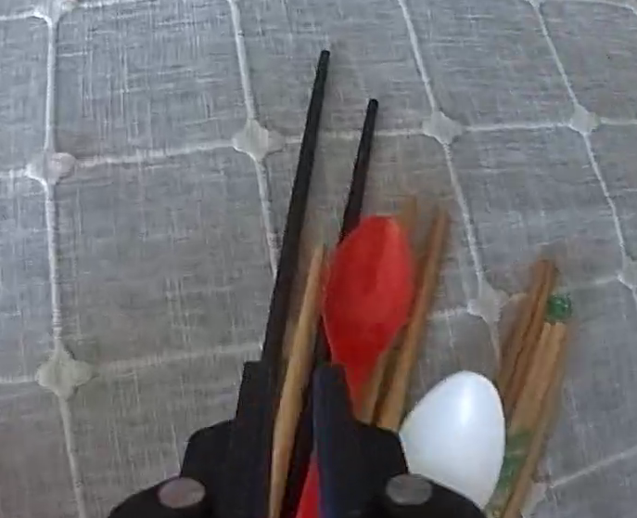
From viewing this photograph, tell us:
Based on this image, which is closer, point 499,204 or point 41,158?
point 41,158

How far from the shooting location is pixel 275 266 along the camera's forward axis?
0.605ft

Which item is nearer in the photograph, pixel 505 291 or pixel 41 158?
pixel 41 158

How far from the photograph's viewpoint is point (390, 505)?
7.8cm

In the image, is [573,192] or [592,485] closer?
[592,485]

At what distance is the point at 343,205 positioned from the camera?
19.5cm

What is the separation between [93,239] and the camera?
17.4cm

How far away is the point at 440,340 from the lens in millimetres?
189

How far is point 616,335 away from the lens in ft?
0.665

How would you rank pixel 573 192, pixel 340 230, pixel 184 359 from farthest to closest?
pixel 573 192
pixel 340 230
pixel 184 359

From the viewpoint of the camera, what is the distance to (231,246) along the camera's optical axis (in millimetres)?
183

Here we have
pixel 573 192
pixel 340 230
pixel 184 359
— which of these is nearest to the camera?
pixel 184 359

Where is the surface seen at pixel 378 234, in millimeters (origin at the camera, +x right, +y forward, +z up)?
(19, 176, 8)

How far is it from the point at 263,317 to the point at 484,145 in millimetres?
109

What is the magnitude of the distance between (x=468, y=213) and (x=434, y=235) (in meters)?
0.018

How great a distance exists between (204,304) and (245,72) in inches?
3.40

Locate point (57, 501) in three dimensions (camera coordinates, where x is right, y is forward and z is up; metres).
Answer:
(-0.079, 0.150, -0.075)

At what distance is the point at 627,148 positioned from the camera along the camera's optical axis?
0.229 metres

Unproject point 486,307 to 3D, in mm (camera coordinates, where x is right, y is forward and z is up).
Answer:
(59, 195, -17)

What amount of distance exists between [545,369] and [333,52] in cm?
14.2

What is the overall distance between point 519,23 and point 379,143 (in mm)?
101

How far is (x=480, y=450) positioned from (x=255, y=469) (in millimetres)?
99

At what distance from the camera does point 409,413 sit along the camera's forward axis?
17.9 centimetres
